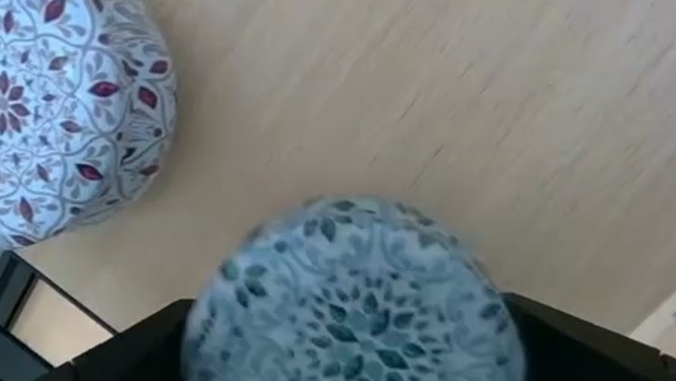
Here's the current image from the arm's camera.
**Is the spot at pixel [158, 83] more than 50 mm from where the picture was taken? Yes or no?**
Yes.

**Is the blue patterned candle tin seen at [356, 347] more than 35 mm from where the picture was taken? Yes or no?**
Yes.

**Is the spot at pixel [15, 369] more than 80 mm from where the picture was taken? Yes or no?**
Yes.

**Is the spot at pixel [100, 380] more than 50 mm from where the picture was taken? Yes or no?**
Yes.

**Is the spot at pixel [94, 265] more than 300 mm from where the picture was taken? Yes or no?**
No.

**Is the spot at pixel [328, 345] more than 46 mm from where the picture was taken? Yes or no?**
Yes.

